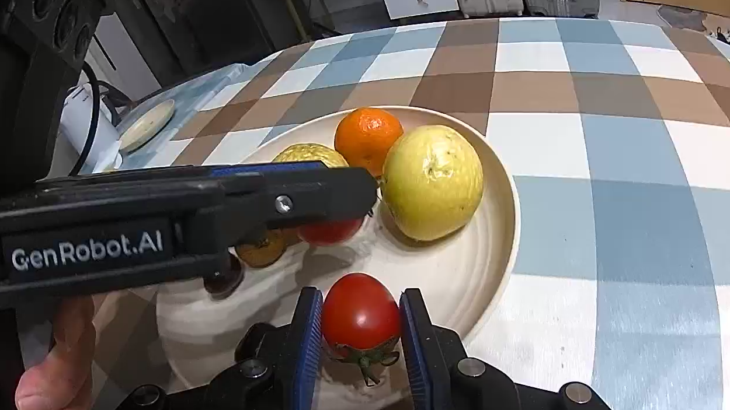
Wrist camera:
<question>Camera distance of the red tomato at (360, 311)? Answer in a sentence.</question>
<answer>From where the picture was taken, the red tomato at (360, 311) is about 4.4 inches away.</answer>
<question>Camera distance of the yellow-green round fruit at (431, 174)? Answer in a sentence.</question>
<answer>From where the picture was taken, the yellow-green round fruit at (431, 174) is about 5.7 inches away.</answer>
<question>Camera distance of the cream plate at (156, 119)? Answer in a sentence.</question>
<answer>From where the picture was taken, the cream plate at (156, 119) is about 30.2 inches away.</answer>
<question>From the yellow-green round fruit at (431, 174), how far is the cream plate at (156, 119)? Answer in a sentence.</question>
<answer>The cream plate at (156, 119) lies at a distance from the yellow-green round fruit at (431, 174) of about 33.5 inches.</answer>
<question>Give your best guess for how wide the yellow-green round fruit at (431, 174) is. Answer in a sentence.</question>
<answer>In reality, the yellow-green round fruit at (431, 174) is 1.8 inches wide.</answer>
